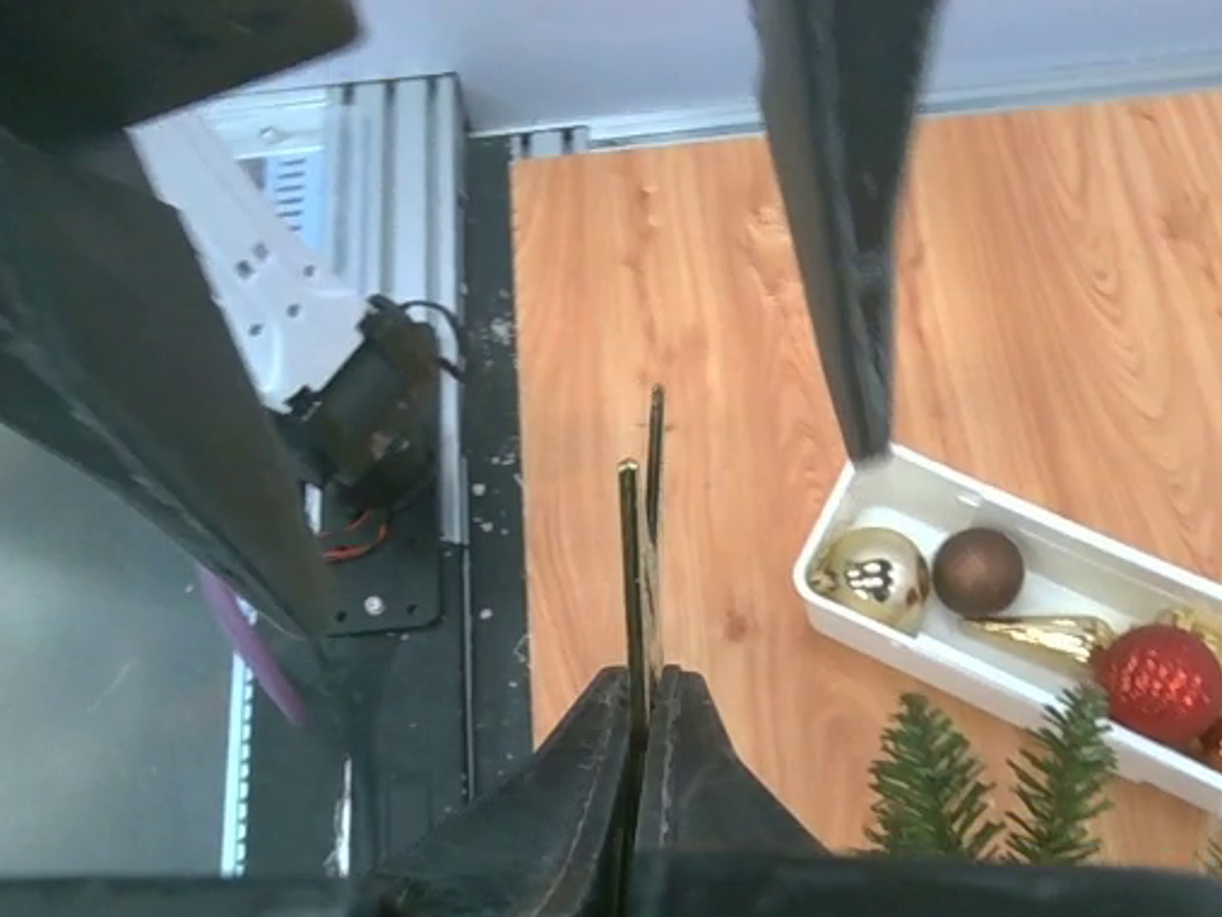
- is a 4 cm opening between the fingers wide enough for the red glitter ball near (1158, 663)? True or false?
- False
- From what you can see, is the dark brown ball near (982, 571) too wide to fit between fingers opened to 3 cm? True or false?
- True
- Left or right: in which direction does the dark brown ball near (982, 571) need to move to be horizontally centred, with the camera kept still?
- Left
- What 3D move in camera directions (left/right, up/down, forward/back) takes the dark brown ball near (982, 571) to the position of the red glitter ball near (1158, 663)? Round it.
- Right 7 cm, down 4 cm, back 5 cm
